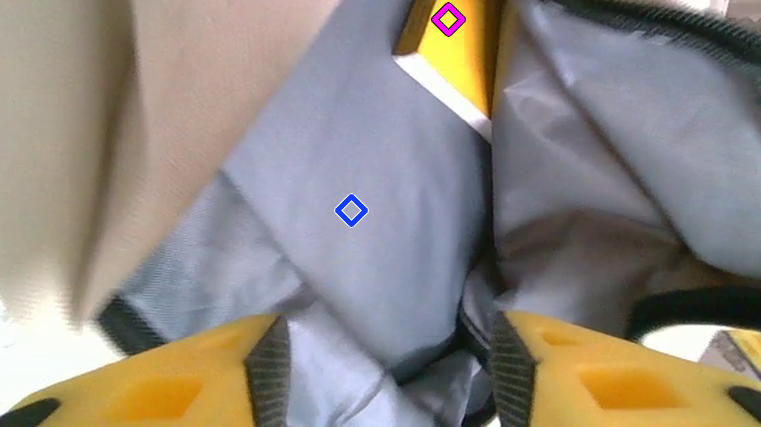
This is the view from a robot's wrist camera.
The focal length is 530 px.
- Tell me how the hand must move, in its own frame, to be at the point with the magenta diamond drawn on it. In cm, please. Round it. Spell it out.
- two centimetres to the right; three centimetres up; fourteen centimetres forward
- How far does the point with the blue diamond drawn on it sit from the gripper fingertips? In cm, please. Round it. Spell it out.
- ten centimetres
